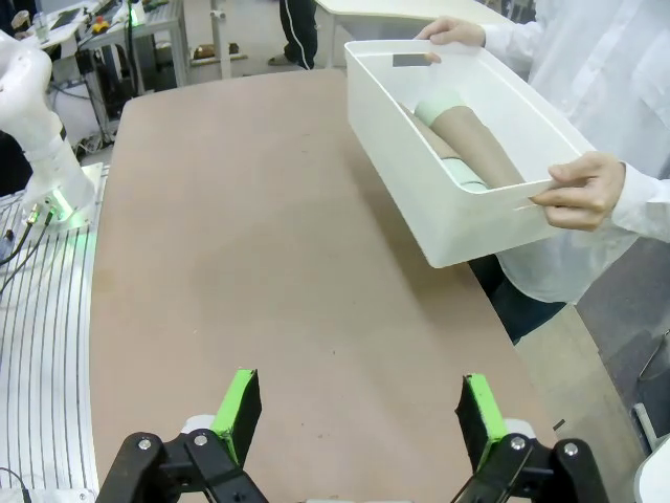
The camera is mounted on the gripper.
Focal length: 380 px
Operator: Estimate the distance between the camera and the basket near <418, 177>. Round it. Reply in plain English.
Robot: 41 cm from the camera.
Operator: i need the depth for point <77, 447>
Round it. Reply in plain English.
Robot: I'd say 48 cm.
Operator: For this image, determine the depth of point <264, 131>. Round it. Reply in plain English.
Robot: Close to 77 cm.
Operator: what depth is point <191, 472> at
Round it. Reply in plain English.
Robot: Point <191, 472> sits about 9 cm away.
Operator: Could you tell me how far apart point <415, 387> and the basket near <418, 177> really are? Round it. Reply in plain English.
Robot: Estimated: 27 cm.
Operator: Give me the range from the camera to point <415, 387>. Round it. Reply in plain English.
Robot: 47 cm, roughly.
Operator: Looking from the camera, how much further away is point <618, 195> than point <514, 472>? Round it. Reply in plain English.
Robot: Approximately 24 cm.
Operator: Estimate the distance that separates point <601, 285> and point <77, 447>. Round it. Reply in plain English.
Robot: ~234 cm
